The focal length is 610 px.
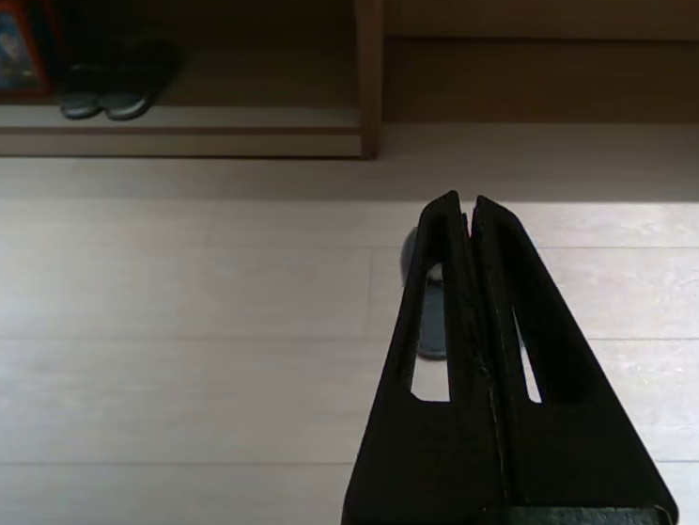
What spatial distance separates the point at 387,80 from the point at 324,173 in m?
0.367

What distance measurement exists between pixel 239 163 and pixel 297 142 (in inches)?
4.93

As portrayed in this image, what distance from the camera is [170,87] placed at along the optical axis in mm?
1302

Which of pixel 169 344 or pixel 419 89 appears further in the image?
pixel 419 89

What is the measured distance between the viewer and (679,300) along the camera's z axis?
0.923 m

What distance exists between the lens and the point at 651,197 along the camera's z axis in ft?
3.591

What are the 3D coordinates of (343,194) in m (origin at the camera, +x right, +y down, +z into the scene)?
(-0.011, -0.131, 1.150)

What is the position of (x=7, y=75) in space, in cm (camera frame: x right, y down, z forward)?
(-67.9, -37.5, 126.9)

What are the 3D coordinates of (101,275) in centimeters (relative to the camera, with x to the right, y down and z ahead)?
(-40.2, 1.9, 104.2)

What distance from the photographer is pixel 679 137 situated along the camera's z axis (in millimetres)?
1215

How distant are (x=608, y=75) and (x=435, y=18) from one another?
464 mm

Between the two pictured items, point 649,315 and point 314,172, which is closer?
point 649,315

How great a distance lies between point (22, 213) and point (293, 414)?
2.222ft

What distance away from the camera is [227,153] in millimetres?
1235

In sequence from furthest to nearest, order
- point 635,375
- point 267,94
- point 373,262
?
1. point 267,94
2. point 373,262
3. point 635,375

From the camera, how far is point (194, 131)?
120.5 centimetres

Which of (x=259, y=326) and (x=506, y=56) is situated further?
(x=506, y=56)

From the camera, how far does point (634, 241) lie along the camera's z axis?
3.349ft

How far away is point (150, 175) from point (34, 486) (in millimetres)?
615

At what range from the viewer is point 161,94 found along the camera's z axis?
1286mm

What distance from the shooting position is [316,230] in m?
1.089

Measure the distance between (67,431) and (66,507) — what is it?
0.351 ft

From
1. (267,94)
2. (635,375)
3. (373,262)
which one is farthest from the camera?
(267,94)
